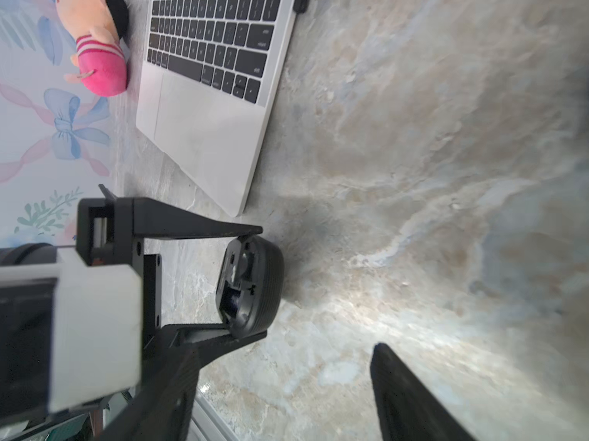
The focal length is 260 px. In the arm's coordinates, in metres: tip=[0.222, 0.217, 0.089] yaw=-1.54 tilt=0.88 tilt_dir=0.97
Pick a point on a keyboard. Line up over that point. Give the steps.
Keyboard: at (211, 28)
Spot straight below the gripper: (384, 303)
Offset right in the image ≈ -0.167 m
Offset up in the image ≈ 0.220 m
Image right, in the arm's axes = (cos(yaw), sin(yaw)) = (cos(-1.54), sin(-1.54)) = (0.031, -1.000)
Image up, in the arm's axes = (-sin(yaw), cos(yaw)) = (1.000, 0.031)
Move = offset right × image right + offset up × image up = -0.167 × (0.031, -1.000) + 0.220 × (1.000, 0.031) = (0.215, 0.174) m
Target = tip + move = (0.222, 0.217) + (0.215, 0.174) = (0.437, 0.391) m
Length of the move = √(0.215² + 0.174²) = 0.277 m
Lined up before moving (within 0.02 m)? 0.277 ≥ 0.02, so no
